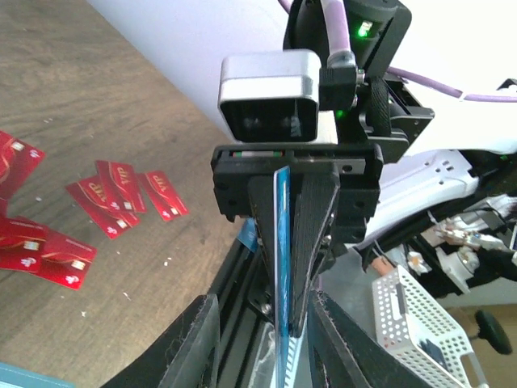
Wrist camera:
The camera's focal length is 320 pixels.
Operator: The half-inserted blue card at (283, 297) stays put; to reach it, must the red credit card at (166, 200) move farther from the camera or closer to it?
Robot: Closer
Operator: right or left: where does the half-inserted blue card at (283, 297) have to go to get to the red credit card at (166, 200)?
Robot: Left
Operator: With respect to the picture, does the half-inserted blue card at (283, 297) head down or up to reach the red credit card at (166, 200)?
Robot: Up
